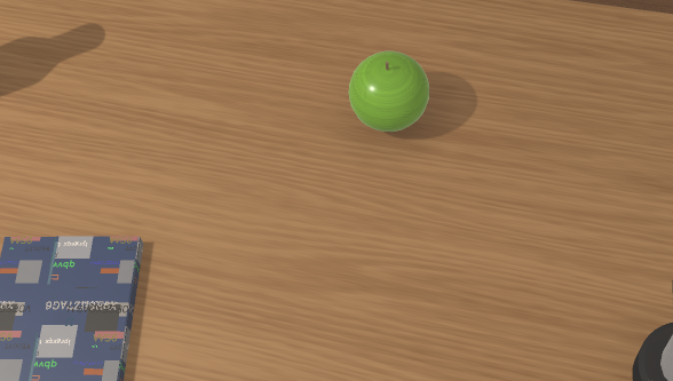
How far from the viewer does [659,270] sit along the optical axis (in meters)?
0.85

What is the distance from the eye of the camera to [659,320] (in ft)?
2.71

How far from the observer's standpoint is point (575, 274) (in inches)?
33.64

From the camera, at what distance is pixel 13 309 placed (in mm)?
868

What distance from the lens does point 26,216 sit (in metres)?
0.93

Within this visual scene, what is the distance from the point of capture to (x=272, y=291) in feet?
2.86

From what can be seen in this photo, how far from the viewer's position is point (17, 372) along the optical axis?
2.749 ft

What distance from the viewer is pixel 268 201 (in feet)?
3.01

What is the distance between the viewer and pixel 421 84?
90.1 centimetres
